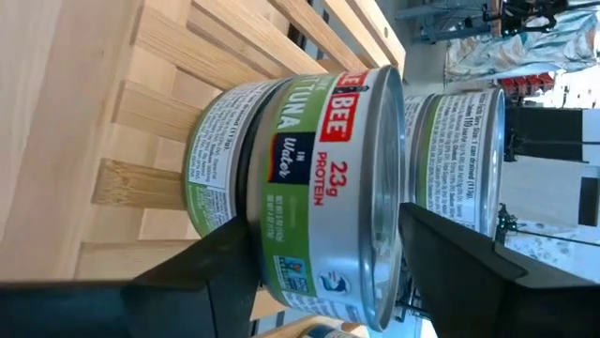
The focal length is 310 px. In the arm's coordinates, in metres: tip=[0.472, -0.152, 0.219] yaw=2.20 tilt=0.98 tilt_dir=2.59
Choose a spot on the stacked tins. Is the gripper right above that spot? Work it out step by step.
Stacked tins: at (309, 188)
Where the gripper would land: (214, 203)
Gap right in the picture ≈ -0.024 m, after correcting for the viewing angle (in raw pixels, the point is right of the landing spot)
Gap up in the picture ≈ 0.014 m
Picture right, in the arm's axes = (cos(yaw), sin(yaw)) = (cos(2.20), sin(2.20)) = (-0.589, 0.808)
Picture up, in the arm's axes = (-sin(yaw), cos(yaw)) = (-0.808, -0.589)
Move = gap right * picture right + gap up * picture up = -0.024 * (-0.589, 0.808) + 0.014 * (-0.808, -0.589) = (0.003, -0.028) m
Goal = tip + move = (0.472, -0.152) + (0.003, -0.028) = (0.475, -0.180) m
Distance to move = sqrt(0.003^2 + (-0.028)^2) = 0.028 m
Lined up (within 0.02 m)? 0.028 >= 0.02, so no
